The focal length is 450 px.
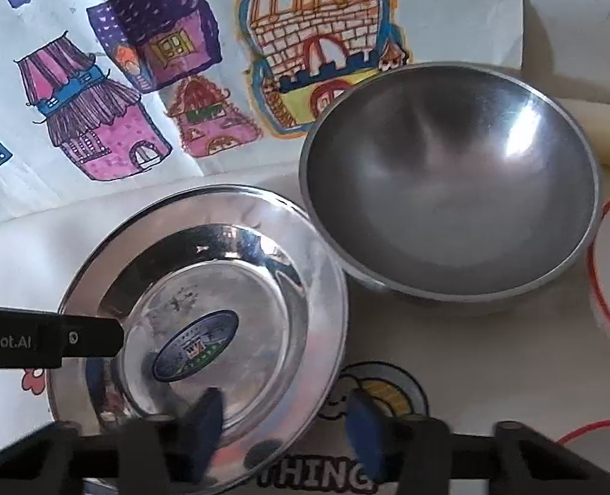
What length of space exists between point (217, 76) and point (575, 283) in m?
0.20

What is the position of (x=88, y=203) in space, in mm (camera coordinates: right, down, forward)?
(-152, -34, 291)

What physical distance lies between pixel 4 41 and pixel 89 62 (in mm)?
54

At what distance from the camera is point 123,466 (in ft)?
0.22

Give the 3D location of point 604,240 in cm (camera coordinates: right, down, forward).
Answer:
(12.3, -0.6, 15.4)

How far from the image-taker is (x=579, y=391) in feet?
0.50

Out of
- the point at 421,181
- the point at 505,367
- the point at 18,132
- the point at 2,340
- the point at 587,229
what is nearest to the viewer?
the point at 2,340

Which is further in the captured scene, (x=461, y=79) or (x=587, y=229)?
(x=461, y=79)

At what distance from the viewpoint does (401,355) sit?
18.1 centimetres

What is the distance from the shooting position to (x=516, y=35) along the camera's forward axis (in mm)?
181

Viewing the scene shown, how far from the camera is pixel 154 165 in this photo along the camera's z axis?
0.27m

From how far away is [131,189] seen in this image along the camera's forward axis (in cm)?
28.5

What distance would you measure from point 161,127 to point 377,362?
0.578 ft

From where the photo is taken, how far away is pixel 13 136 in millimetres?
244

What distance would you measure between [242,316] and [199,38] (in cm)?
13.5

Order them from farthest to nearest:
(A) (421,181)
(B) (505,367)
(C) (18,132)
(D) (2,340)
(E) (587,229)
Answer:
(C) (18,132), (A) (421,181), (B) (505,367), (E) (587,229), (D) (2,340)

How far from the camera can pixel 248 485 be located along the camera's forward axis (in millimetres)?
165

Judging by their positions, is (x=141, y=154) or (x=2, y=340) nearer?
(x=2, y=340)

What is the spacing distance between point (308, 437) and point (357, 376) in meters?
0.03

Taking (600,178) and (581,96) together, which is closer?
(600,178)

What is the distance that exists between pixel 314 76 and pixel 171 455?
190mm

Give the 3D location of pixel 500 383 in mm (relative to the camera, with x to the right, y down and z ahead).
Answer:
(80, 53, 163)

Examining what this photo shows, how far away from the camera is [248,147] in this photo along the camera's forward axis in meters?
0.25
